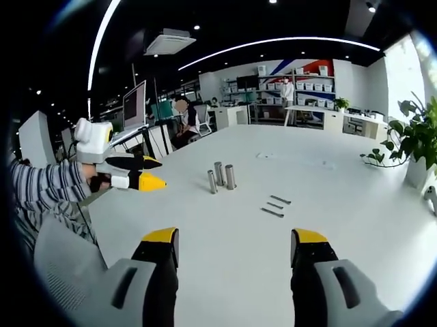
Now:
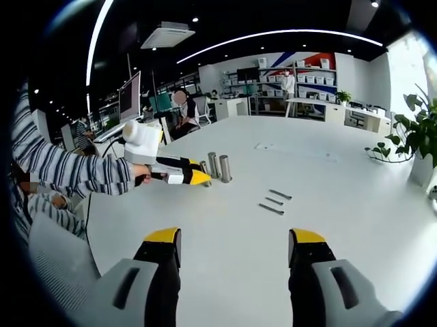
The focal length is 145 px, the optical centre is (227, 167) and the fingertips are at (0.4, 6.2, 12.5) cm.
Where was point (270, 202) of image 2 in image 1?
[272, 207]
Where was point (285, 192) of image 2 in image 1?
[285, 198]
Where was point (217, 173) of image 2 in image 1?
[222, 181]
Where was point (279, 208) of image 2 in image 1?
[279, 211]
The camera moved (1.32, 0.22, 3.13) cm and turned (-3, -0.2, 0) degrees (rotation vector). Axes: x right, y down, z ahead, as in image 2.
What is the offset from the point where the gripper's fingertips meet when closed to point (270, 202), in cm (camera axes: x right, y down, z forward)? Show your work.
Same point in image 1: (272, 207)
Lens distortion: small
Without the rotation = (272, 207) rotated by (3, 0.2, 0) degrees = (272, 199)
Parallax in y = 199 − 202 = -3 px, too small to triangulate
Estimated depth ≈ 26.8 cm
Right of the camera ≈ 8.5 cm
Down from the camera ≈ 7.0 cm
From the fingertips = (right, down, depth) − fingertips = (8.5, 7.0, 26.8) − (0.4, 6.2, 12.5) = (8.1, 0.8, 14.3) cm
Between the fingers? no
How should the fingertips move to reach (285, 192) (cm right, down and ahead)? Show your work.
Same point in image 1: (285, 198)
Lens distortion: small
Without the rotation = (285, 198) rotated by (3, 0.2, 0) degrees = (285, 190)
Parallax in y = 190 − 192 = -2 px, too small to triangulate
Estimated depth ≈ 28.6 cm
Right of the camera ≈ 12.4 cm
Down from the camera ≈ 5.4 cm
From the fingertips = (right, down, depth) − fingertips = (12.4, 5.4, 28.6) − (0.4, 6.2, 12.5) = (12.0, -0.8, 16.1) cm
Between the fingers? no
